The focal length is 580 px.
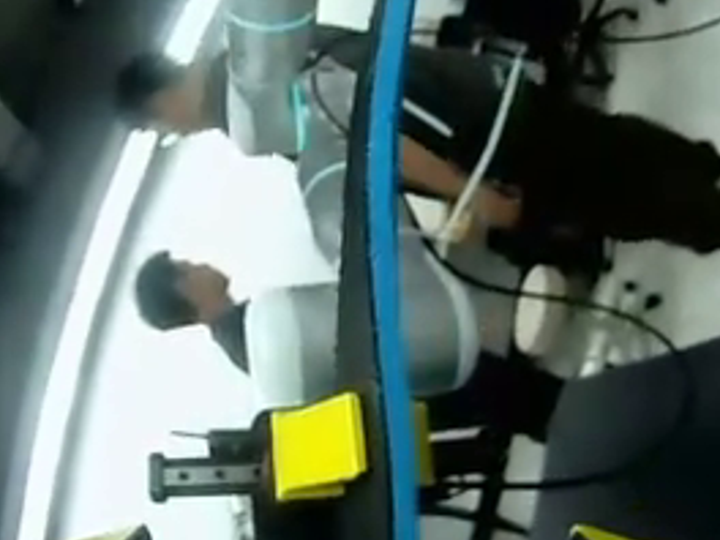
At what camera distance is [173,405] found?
9.793 feet

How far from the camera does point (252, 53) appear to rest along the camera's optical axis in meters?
0.58

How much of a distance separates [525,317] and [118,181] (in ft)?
7.18

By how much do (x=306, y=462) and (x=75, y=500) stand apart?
339.3 cm

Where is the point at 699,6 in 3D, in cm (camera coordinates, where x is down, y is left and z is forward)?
(-112.0, -138.9, 190.5)

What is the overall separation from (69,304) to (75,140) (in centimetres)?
102.7

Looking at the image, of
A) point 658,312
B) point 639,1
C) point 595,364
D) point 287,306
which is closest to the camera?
point 287,306

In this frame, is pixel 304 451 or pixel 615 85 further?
pixel 615 85

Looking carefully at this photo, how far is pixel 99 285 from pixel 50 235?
0.43 metres

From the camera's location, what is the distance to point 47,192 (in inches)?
116.63

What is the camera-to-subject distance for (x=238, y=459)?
0.723 feet

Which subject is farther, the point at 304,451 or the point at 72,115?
the point at 72,115

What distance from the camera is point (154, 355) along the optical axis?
3.05 metres

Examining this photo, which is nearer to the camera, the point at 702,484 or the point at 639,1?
the point at 702,484

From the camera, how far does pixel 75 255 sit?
9.040ft

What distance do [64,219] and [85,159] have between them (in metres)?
0.37

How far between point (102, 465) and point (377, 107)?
131.38 inches

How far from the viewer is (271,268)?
322.8cm

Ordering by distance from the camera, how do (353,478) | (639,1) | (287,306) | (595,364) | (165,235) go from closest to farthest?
(353,478), (287,306), (595,364), (639,1), (165,235)

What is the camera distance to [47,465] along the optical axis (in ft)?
8.39

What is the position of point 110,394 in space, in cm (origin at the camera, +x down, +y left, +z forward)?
(68.3, 141.6, 299.3)

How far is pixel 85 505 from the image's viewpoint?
2.84m

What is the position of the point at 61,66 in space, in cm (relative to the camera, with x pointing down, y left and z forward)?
(-132.0, 187.6, 314.3)
